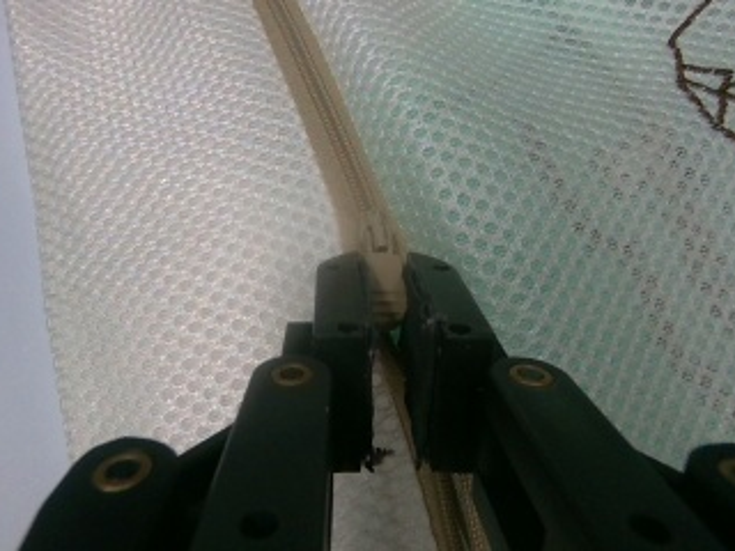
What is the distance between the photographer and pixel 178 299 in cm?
12.3

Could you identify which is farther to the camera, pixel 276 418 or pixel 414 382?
pixel 414 382

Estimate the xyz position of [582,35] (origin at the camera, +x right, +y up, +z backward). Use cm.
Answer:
(6.0, 6.8, -14.4)

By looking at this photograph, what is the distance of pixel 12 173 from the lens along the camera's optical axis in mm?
141

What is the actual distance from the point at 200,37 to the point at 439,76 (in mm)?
72

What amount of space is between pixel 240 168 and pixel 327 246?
4.2 cm

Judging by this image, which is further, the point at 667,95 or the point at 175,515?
the point at 667,95

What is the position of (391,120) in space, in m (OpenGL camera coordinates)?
(0.006, 0.042, -0.135)

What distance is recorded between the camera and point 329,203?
114 mm

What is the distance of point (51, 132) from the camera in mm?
139

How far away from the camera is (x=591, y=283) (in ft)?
0.421

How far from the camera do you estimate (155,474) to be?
56 mm

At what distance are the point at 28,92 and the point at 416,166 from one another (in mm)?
119

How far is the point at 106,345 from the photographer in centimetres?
12.2

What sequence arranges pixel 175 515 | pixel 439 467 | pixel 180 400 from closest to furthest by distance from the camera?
pixel 175 515 < pixel 439 467 < pixel 180 400

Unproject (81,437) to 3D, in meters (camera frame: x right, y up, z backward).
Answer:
(-0.071, -0.040, -0.118)

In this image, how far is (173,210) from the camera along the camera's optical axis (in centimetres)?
13.1

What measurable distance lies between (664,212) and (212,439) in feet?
0.404

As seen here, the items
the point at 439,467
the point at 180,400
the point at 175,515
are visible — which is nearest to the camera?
the point at 175,515

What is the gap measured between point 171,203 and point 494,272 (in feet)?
0.285

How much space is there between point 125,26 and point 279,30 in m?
0.051

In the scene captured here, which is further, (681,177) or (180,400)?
(681,177)

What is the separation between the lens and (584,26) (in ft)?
0.474
